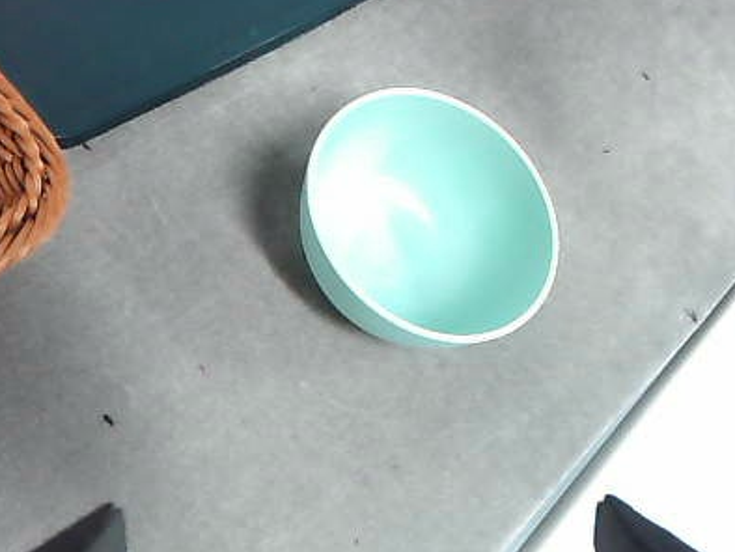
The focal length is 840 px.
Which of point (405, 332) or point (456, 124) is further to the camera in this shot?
point (456, 124)

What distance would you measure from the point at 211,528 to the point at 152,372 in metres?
0.068

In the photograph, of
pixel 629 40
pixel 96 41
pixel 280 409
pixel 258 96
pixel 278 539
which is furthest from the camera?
pixel 629 40

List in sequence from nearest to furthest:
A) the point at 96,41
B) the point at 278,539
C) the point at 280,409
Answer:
the point at 278,539, the point at 280,409, the point at 96,41

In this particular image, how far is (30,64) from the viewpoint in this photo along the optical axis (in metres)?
0.372

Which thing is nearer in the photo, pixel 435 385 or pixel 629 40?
pixel 435 385

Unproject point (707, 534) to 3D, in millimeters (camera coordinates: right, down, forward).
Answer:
(171, 130, 422)

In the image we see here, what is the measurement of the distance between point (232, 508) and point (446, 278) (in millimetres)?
152

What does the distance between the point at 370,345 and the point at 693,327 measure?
0.198 meters

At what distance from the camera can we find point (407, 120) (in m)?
0.392

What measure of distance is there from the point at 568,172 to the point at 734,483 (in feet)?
0.621

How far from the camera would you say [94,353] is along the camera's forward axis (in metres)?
0.338

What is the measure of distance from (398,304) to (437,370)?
1.42 inches

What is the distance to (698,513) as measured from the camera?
0.425 m

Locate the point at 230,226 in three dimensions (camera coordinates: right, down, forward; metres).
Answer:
(-0.062, -0.022, 0.385)

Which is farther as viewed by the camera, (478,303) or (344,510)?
(478,303)

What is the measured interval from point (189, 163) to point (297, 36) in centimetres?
10.0

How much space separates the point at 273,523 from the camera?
339 mm

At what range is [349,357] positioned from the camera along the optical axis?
0.383 meters

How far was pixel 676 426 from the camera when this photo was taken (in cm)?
44.2

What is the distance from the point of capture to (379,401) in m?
0.380

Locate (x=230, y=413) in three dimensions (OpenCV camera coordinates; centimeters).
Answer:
(-5.7, 5.7, 35.0)

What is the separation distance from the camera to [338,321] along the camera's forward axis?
388mm
